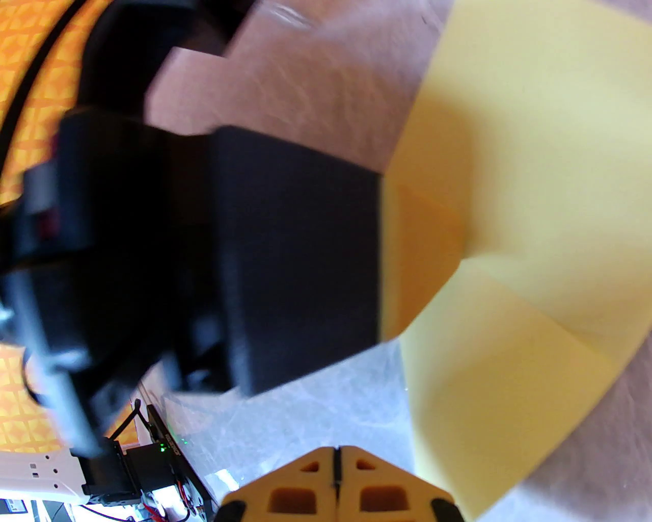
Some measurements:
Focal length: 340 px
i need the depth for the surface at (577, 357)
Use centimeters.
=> 7.2 centimeters
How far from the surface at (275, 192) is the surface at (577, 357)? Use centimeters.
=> 8.6 centimeters
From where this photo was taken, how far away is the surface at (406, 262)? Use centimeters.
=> 7.1 centimeters
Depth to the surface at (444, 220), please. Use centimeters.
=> 8.4 centimeters
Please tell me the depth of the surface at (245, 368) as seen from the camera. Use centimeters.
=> 7.1 centimeters
